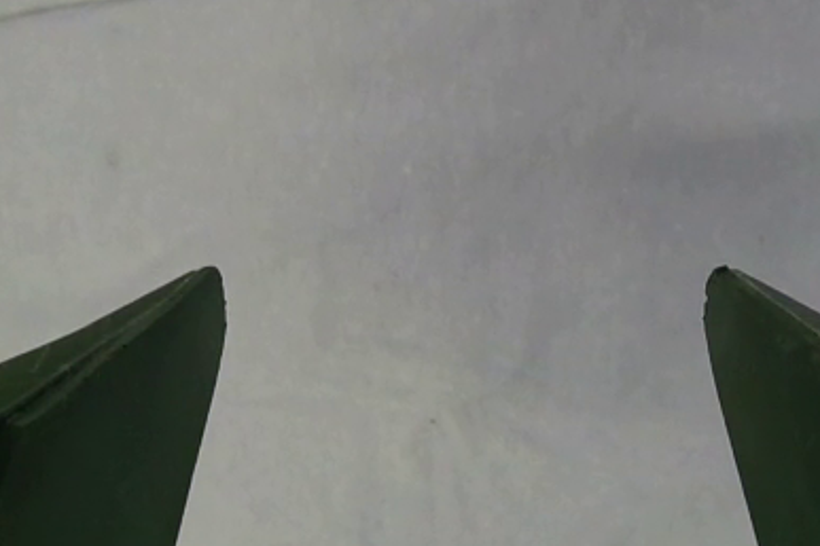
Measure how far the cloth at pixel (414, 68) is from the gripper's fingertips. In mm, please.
About 120 millimetres

